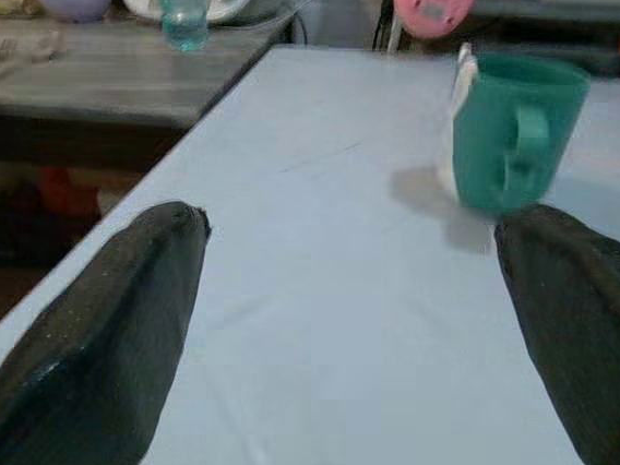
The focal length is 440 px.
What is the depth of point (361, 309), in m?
0.233
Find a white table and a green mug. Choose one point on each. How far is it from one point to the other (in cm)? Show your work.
White table: at (322, 274), depth: about 25.6 cm
Green mug: at (514, 131), depth: about 25.7 cm
Difference across the image: about 14.0 cm
Depth difference = 25.7 - 25.6 = 0.1 cm
Distance = sqrt(difference across the image^2 + depth difference^2) = sqrt(14.0^2 + 0.1^2) = 14.0 cm
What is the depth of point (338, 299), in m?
0.239
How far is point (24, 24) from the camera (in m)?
0.831
